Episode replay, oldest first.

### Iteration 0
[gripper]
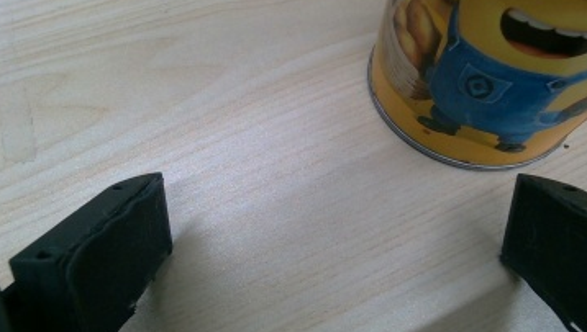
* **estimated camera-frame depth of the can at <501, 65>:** 0.072 meters

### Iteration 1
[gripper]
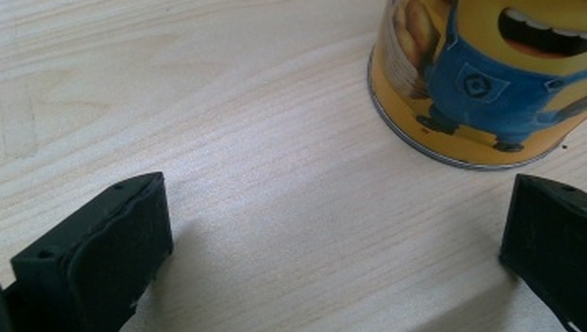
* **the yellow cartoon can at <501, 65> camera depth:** 0.072 meters
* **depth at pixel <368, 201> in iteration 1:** 0.103 meters
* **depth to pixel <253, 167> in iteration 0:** 0.109 meters

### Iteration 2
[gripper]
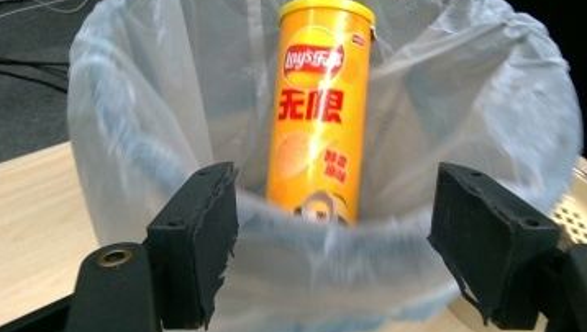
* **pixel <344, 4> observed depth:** 0.229 meters
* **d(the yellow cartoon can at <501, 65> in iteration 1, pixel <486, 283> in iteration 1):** 0.056 meters
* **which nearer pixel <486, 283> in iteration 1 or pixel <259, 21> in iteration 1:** Pixel <486, 283> in iteration 1
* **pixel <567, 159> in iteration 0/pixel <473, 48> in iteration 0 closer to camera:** Pixel <473, 48> in iteration 0
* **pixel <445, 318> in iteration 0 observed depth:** 0.088 meters
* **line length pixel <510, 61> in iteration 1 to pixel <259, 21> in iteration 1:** 0.095 meters
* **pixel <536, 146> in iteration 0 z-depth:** 0.096 meters
